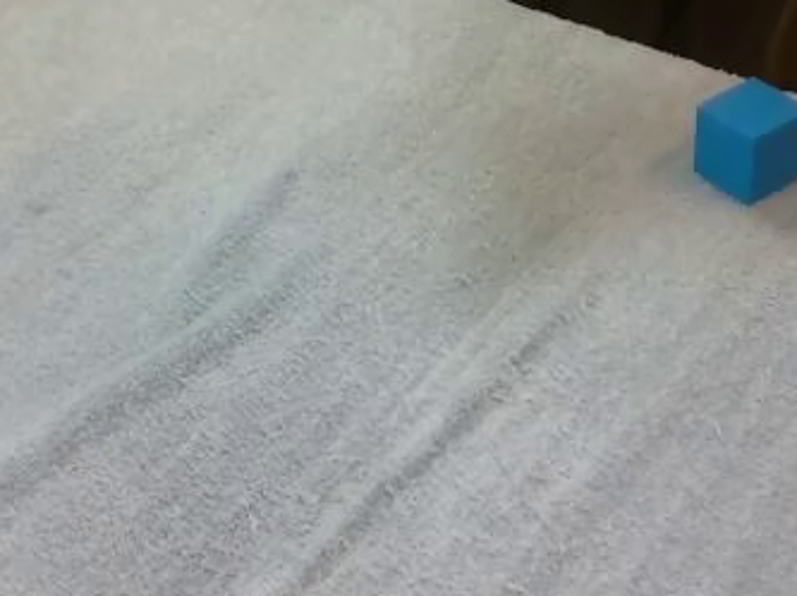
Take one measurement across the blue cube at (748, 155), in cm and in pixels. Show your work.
True size ≈ 6.3 cm
Edge pixels: (744, 202), (757, 80)
Size in pixels = √((757 − 744)² + (202 − 80)²) = 123 px
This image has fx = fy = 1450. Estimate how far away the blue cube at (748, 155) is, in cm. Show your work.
Distance from the camera = focal length × true size ÷ size in pixels = 1450 × 6.3 ÷ 123 = 74.3 cm
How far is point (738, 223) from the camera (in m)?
0.719
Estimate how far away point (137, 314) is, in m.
0.681
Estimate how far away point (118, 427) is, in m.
0.625
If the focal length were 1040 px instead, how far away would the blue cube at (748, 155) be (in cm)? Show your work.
Distance from the camera = focal length × true size ÷ size in pixels = 1040 × 6.3 ÷ 123 = 53.3 cm
